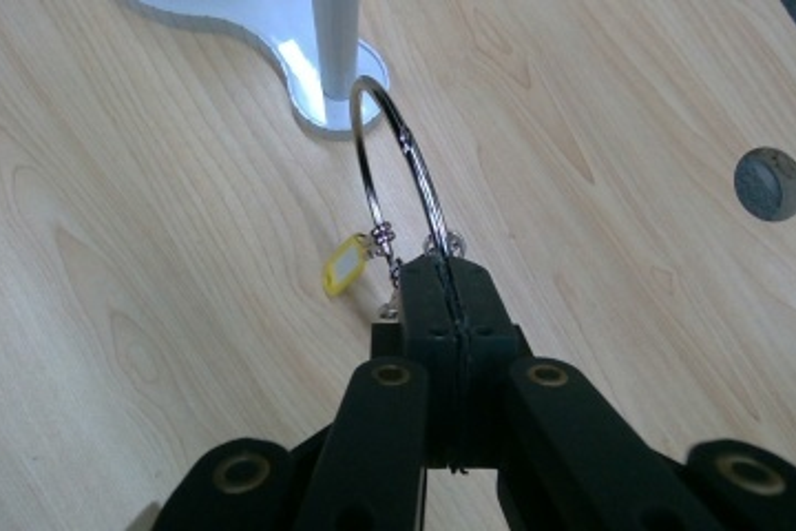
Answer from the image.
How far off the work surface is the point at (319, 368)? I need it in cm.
0.0 centimeters
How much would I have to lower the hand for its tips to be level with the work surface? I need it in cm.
16.5 centimeters
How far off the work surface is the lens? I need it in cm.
27.6 centimeters
